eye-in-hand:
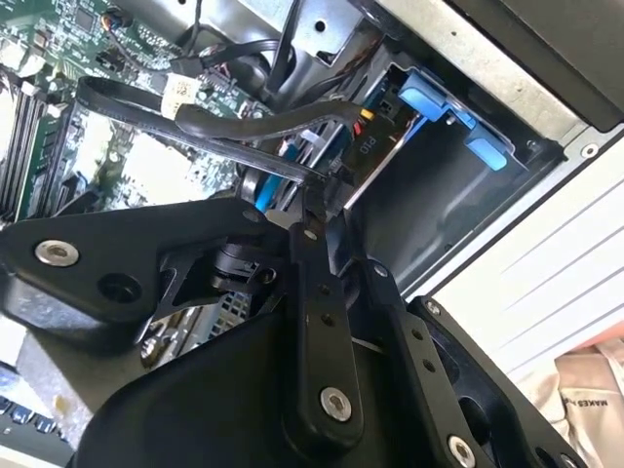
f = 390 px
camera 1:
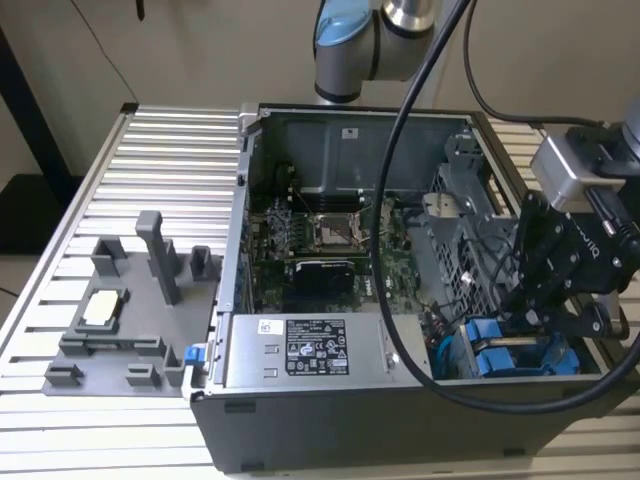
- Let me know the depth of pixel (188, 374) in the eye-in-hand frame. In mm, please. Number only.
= 66
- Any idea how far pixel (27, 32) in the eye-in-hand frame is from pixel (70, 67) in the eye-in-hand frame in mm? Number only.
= 33
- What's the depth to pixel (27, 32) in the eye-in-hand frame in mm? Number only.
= 268
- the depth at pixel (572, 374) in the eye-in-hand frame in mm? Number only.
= 542
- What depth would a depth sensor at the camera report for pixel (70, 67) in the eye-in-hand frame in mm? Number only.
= 278
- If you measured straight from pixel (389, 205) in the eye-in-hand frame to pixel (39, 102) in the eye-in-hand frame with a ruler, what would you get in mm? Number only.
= 264
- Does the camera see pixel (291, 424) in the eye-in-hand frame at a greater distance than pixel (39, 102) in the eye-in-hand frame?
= no
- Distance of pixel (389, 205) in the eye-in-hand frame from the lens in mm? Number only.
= 242
